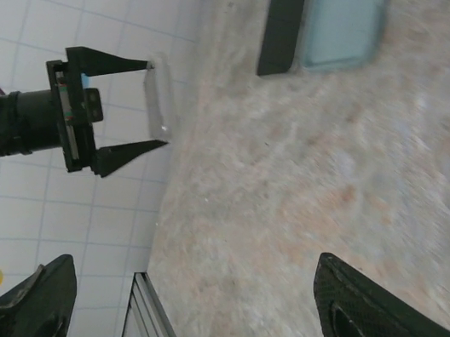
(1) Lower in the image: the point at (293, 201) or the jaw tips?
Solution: the jaw tips
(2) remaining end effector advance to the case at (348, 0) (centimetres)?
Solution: 23.1 centimetres
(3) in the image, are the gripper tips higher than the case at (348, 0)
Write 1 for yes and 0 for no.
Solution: 0
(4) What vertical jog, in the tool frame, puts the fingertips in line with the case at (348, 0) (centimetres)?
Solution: up: 6.5 centimetres
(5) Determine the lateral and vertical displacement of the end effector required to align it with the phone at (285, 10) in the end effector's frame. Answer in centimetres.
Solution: right: 9.4 centimetres and up: 5.3 centimetres
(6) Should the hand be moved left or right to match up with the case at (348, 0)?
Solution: right
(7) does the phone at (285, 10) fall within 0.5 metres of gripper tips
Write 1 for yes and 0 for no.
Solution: 1
